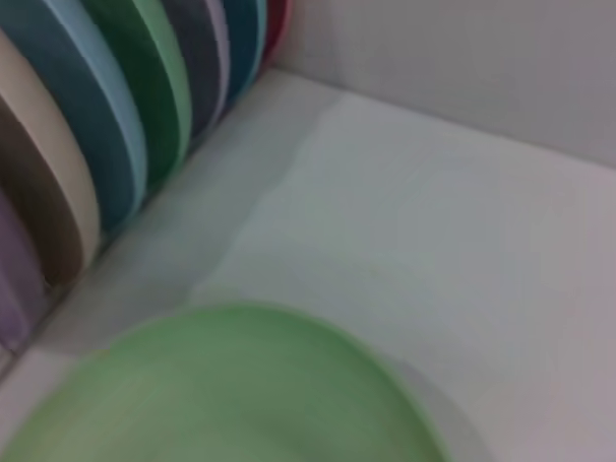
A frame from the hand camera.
Is there a plate in view? Answer in JSON.
Answer:
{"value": true}
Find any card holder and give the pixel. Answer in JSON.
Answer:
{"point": null}
